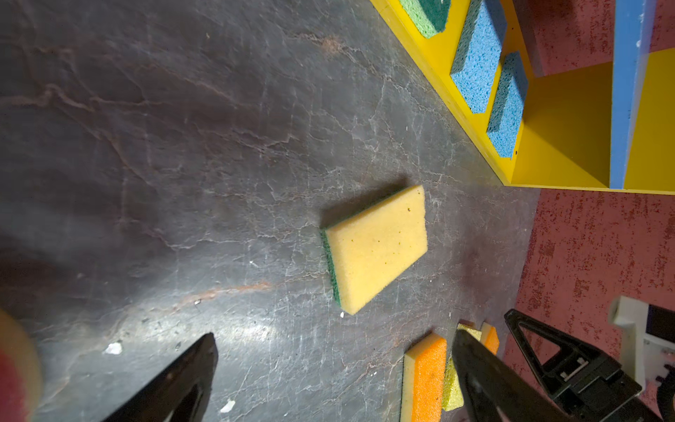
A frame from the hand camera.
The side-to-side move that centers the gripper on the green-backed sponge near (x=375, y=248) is 1.5 inches right.
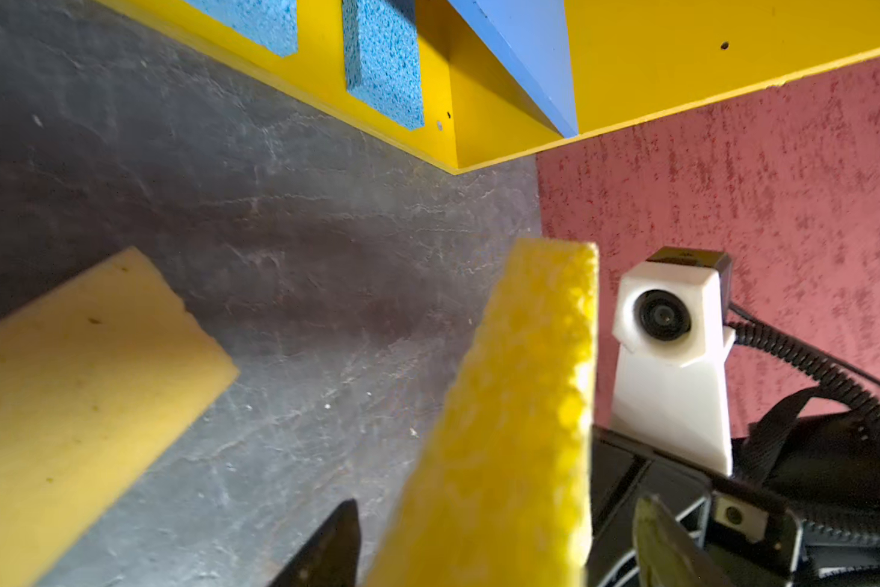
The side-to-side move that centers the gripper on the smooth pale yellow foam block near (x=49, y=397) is 6.3 inches left.
